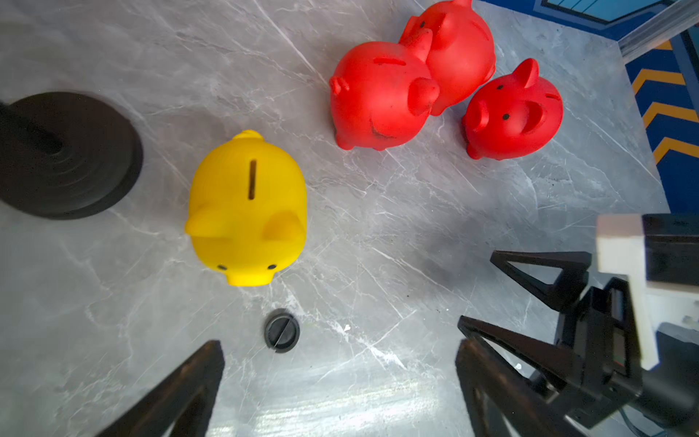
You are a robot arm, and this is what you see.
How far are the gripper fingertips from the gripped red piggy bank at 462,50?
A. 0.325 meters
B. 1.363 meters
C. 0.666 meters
A
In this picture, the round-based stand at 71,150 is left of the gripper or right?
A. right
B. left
B
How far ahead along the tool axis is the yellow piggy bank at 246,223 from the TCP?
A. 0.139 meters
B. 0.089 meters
B
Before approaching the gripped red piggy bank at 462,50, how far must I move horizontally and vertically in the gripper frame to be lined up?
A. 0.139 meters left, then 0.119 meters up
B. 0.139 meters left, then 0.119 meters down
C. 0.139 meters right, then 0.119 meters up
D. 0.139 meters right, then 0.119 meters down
C
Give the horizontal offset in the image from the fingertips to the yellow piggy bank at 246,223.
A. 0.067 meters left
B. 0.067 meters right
A
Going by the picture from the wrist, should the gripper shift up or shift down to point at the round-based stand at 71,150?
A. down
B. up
B
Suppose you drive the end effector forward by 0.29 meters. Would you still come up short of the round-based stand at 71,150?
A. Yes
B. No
B
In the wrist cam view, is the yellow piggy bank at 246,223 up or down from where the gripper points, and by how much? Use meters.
0.005 meters up
